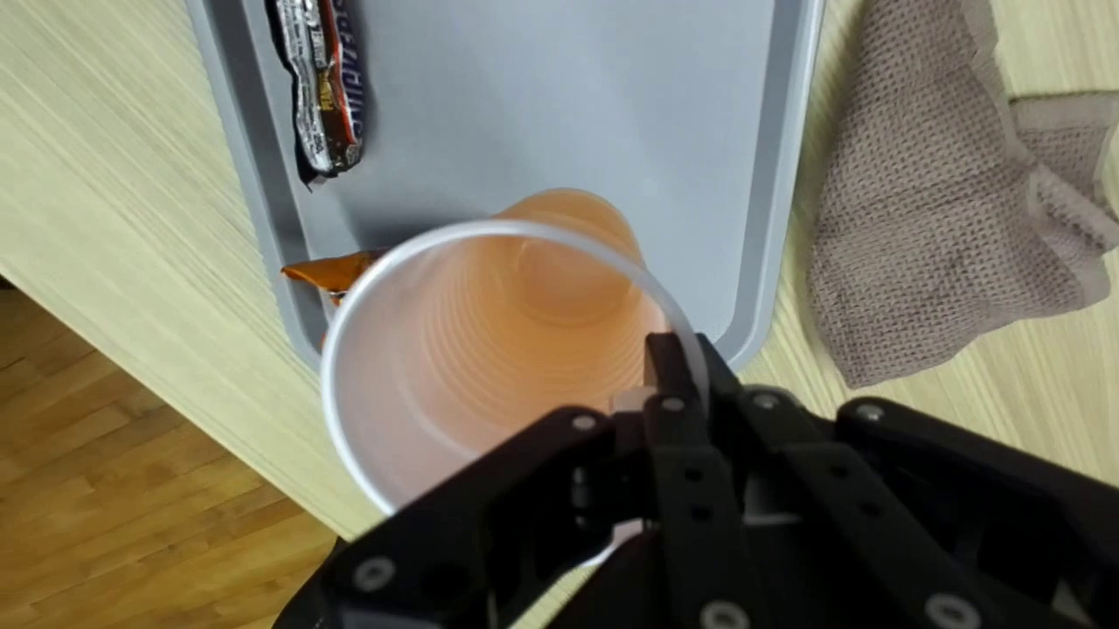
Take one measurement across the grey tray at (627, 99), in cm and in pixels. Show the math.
True size ≈ 30.5 cm
Edges: (242, 183), (793, 183)
Apparent size = 793 - 242 = 551 px
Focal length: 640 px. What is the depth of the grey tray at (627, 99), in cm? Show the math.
Distance from the camera = focal length * true size / apparent size = 640 * 30.5 / 551 = 35.4 cm
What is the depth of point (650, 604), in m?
0.080
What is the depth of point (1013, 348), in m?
0.431
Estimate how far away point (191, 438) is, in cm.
145.4
